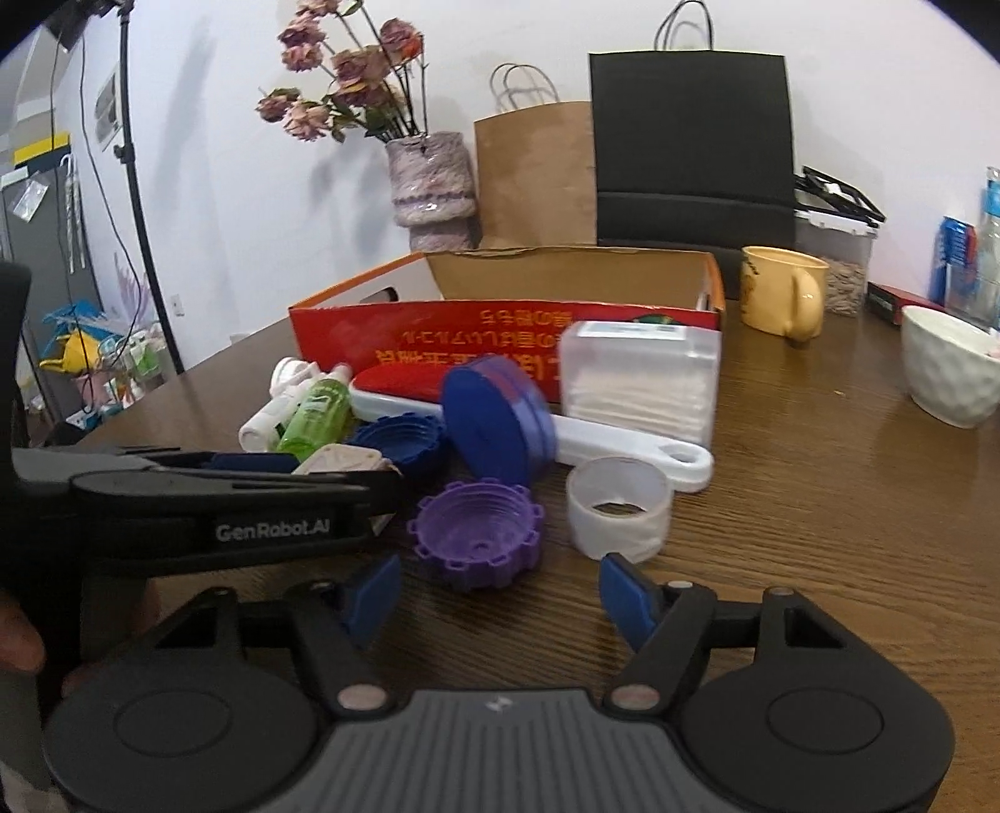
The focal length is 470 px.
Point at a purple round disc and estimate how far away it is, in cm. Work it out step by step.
Pixel: (477, 535)
Edge pixels: (417, 540), (540, 529)
Size in the image = √((540 - 417)² + (540 - 529)²) = 123 px
Actual size ≈ 4.9 cm
Depth = focal length × actual size / size in the image = 470 × 4.9 / 123 = 18.7 cm
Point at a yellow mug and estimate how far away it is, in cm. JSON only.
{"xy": [782, 297], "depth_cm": 36.5}
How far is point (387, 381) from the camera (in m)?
0.289
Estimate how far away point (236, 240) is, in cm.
103.3
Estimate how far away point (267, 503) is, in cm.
10.4
